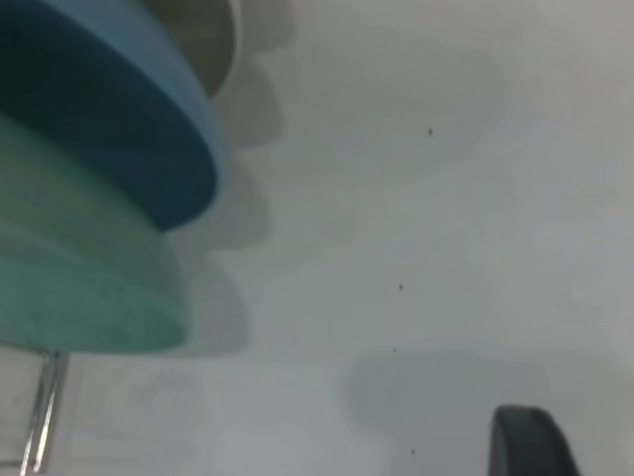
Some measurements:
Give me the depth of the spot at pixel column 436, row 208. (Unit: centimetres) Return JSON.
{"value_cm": 32}
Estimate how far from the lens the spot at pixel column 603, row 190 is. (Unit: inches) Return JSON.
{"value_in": 13}
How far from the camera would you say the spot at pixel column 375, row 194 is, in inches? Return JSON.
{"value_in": 12}
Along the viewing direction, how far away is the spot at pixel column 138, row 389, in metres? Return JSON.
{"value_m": 0.30}
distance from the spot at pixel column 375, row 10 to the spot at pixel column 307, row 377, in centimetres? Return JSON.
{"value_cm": 14}
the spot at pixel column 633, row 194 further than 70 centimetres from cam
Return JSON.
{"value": false}
